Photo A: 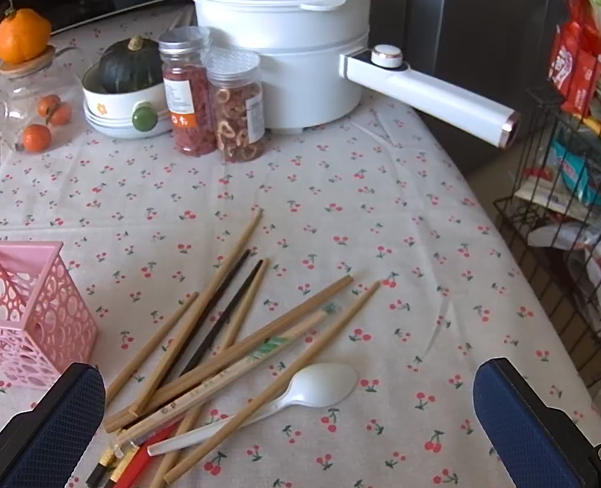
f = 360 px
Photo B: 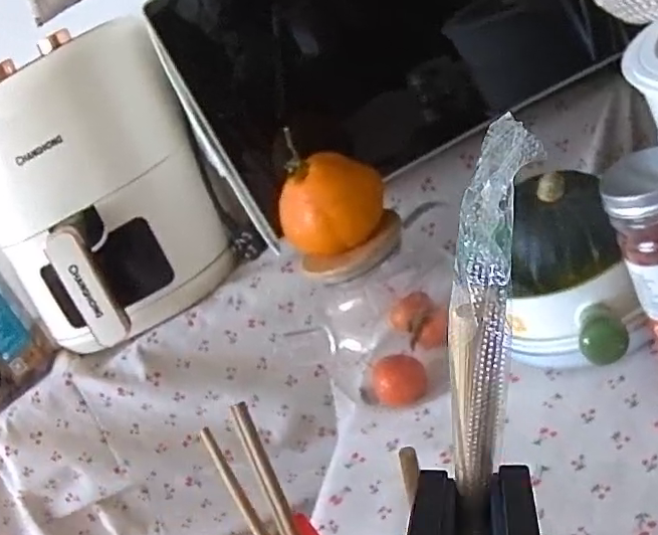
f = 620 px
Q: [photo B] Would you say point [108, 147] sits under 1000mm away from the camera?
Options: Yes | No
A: Yes
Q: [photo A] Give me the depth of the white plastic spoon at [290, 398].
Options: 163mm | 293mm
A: 293mm
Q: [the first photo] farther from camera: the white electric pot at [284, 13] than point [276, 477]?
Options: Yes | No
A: Yes
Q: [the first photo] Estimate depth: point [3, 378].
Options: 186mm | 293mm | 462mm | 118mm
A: 293mm
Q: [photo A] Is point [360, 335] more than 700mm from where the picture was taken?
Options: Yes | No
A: No
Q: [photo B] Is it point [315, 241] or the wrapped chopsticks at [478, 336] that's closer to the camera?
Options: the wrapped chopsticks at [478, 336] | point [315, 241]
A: the wrapped chopsticks at [478, 336]
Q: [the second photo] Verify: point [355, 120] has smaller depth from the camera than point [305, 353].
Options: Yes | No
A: Yes
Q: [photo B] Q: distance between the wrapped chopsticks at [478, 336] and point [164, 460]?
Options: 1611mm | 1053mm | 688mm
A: 688mm
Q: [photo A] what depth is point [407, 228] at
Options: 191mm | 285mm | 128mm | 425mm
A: 425mm
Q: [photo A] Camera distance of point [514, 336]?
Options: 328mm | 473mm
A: 328mm
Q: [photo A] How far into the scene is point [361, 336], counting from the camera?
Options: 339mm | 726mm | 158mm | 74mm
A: 339mm
